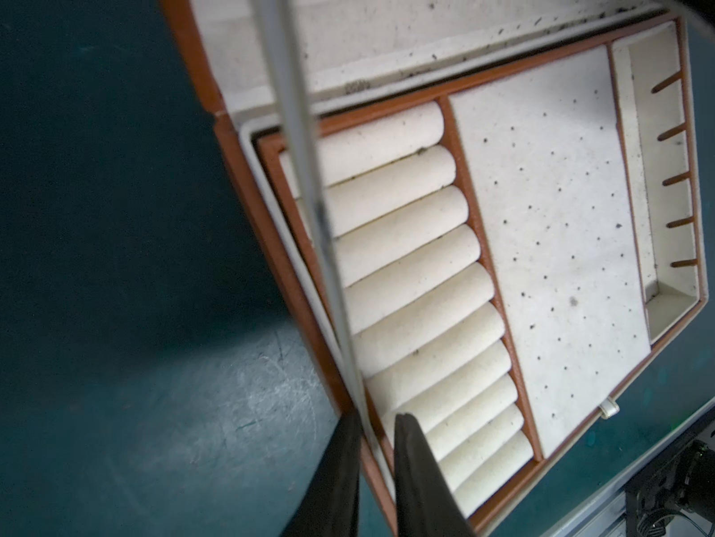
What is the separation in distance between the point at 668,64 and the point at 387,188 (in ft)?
0.579

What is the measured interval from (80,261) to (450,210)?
0.438ft

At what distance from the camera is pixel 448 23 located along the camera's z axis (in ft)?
0.306

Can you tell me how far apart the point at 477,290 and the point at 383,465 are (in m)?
0.064

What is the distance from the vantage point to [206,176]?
0.126 metres

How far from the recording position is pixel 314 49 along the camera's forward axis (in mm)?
83

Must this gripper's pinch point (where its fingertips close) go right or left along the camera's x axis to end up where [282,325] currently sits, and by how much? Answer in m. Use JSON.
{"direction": "left", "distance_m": 0.042}

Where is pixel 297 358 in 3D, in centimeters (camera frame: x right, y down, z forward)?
(-2.8, 4.0, 14.7)

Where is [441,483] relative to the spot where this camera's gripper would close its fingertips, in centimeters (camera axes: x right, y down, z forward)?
(1.1, -0.4, -3.0)

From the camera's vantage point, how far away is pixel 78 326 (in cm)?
11.8

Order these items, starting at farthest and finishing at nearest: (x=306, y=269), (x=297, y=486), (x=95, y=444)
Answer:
(x=297, y=486), (x=95, y=444), (x=306, y=269)

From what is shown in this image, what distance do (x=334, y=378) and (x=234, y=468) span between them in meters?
0.091

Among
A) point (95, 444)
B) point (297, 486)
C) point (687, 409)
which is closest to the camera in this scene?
point (95, 444)

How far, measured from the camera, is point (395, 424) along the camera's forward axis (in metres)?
0.089

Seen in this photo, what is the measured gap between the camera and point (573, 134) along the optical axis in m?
0.119

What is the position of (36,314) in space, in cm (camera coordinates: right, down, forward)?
(-11.1, 1.5, 11.4)

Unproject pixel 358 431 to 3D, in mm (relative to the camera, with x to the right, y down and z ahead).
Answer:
(1, 44, 89)

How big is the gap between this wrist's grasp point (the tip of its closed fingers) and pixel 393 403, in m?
0.008

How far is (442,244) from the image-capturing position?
0.103m

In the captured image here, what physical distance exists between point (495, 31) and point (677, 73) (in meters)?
0.125

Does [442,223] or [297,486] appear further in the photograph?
[297,486]

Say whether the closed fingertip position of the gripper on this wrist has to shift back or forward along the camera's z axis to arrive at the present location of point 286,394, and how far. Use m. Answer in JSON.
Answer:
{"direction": "forward", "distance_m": 0.052}

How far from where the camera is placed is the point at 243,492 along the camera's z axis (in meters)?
0.147

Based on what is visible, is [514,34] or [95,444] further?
[95,444]

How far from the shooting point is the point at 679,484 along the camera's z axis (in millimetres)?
295

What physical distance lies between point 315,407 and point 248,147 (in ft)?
0.396

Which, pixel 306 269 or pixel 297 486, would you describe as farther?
pixel 297 486
